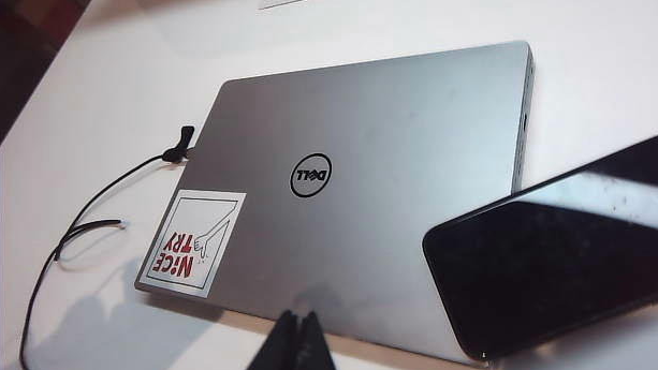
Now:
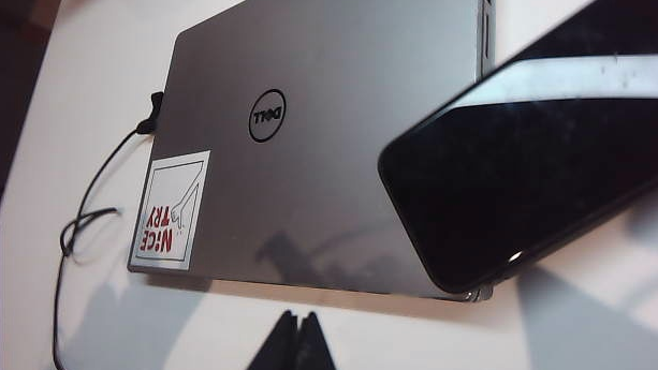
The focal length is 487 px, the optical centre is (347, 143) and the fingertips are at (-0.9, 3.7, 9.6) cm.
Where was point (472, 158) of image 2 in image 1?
[505, 253]
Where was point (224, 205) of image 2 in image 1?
[255, 245]
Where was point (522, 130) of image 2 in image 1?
[548, 240]
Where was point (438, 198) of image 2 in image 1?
[473, 281]
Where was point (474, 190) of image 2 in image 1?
[505, 280]
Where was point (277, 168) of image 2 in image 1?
[315, 225]
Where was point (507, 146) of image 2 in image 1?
[535, 250]
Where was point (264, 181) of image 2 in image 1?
[300, 233]
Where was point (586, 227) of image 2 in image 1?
[588, 326]
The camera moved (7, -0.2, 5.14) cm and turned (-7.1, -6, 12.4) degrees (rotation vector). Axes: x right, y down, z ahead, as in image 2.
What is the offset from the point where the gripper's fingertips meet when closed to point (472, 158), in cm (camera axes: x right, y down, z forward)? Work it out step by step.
In image 1: (505, 253)
Lens distortion: small
Corrected for the turn = (505, 253) rotated by (7.1, 6, -12.4) degrees = (574, 152)
Parallax in x = 574 - 472 = 102 px
Pixels from centre = 574 - 347 = 227 px
Depth = (focal length * move right - pixels from centre * move ahead) / parallax = (487 * 7 - 227 * 5.14) / 102 = (3409 - 1166.78) / 102 = 2242.22 / 102 = 22.0 cm
Right of the camera = (x - centre x) * depth / focal length = (472 - 347) * 22.0 / 487 = 5.6 cm
Down from the camera = (y - centre y) * depth / focal length = (158 - 143) * 22.0 / 487 = 0.7 cm
From the fingertips = (right, down, depth) - fingertips = (5.6, 0.7, 22.0) - (-0.9, 3.7, 9.6) = (6.5, -3.0, 12.4) cm
Between the fingers? no
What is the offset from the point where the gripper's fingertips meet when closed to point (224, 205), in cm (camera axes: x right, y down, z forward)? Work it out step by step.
In image 1: (255, 245)
Lens distortion: small
Corrected for the turn = (255, 245) rotated by (7.1, 6, -12.4) degrees = (325, 194)
Parallax in x = 325 - 224 = 101 px
Pixels from centre = 325 - 347 = -22 px
Depth = (focal length * move right - pixels from centre * move ahead) / parallax = (487 * 7 - (-22) * 5.14) / 101 = (3409 - (-113.08)) / 101 = 3522.08 / 101 = 34.9 cm
Right of the camera = (x - centre x) * depth / focal length = (224 - 347) * 34.9 / 487 = -8.8 cm
Down from the camera = (y - centre y) * depth / focal length = (205 - 143) * 34.9 / 487 = 4.4 cm
From the fingertips = (right, down, depth) - fingertips = (-8.8, 4.4, 34.9) - (-0.9, 3.7, 9.6) = (-7.9, 0.7, 25.3) cm
Between the fingers? no
